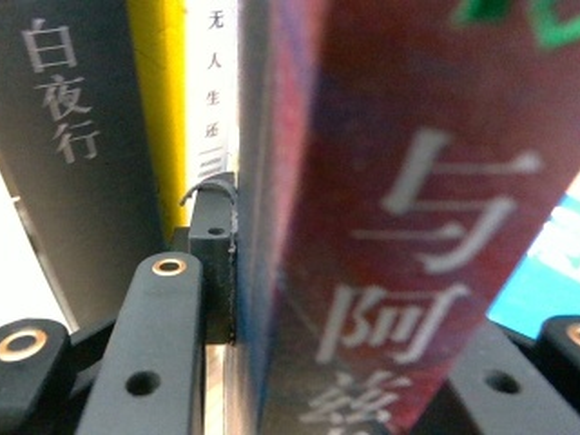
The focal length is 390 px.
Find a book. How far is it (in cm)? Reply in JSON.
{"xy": [40, 51], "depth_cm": 8.5}
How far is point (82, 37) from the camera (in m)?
0.09
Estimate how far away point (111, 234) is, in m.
0.12
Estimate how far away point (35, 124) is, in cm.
9.3
